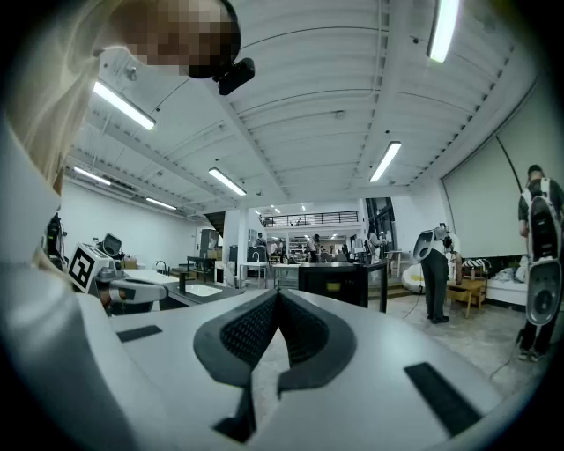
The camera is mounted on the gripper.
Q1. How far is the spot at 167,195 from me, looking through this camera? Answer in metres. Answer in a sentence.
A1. The spot at 167,195 has a depth from the camera of 3.618 m.

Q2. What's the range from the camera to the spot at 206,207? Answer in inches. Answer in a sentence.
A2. The spot at 206,207 has a depth from the camera of 185.8 in.

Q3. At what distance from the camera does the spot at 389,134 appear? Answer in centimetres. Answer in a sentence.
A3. The spot at 389,134 has a depth from the camera of 155.9 cm.

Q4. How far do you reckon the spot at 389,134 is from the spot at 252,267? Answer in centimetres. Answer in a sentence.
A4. A string stretched from the spot at 389,134 to the spot at 252,267 would measure 452.2 cm.

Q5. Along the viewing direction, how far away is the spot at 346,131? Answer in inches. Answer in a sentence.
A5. From the viewpoint of this photo, the spot at 346,131 is 67.7 in away.

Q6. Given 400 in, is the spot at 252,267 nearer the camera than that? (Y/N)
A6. Y

